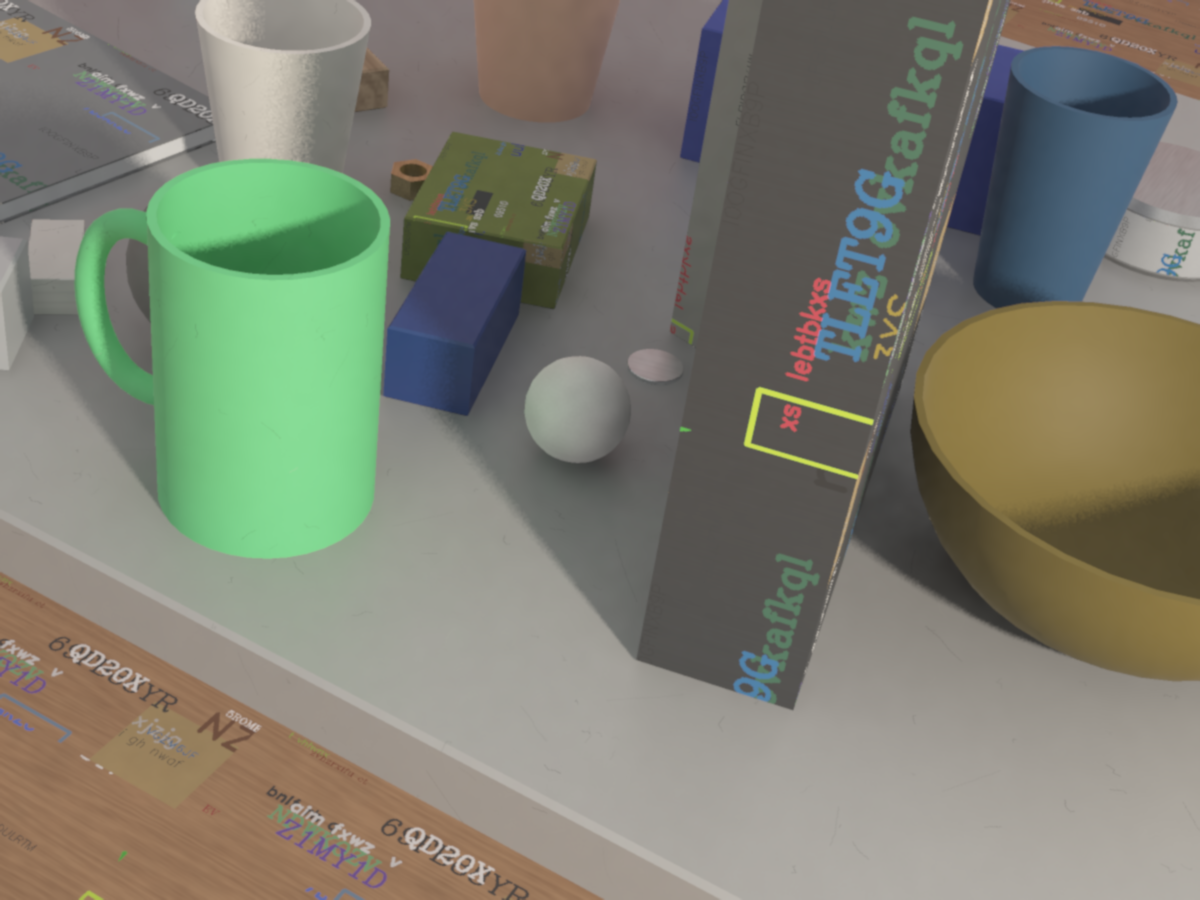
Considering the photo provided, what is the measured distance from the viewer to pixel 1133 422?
2.167 ft

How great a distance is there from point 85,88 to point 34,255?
163 millimetres

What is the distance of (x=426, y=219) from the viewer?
71.4 centimetres

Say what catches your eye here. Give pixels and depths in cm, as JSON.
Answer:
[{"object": "block", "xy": [454, 324], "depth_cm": 65.0}, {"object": "cup", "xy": [1065, 170], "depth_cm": 71.9}]

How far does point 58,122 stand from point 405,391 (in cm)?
24.8

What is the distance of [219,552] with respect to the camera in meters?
0.581

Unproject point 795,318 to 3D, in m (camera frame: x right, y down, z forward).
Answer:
(0.054, -0.036, 0.473)

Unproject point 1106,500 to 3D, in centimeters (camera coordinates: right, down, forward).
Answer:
(19.5, 1.9, 65.7)

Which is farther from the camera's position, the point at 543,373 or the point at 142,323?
the point at 142,323

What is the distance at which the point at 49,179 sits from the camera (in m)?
0.742

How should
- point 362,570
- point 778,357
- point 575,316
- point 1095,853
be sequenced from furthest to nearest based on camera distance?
point 575,316 > point 362,570 > point 1095,853 > point 778,357

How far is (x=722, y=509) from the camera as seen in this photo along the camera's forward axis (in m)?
0.518

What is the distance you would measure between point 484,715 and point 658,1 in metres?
0.592

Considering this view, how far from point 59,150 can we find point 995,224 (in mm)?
418

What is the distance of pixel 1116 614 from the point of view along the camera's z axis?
1.723 feet

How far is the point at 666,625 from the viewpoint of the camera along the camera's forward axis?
0.551m

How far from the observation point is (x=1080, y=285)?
763mm
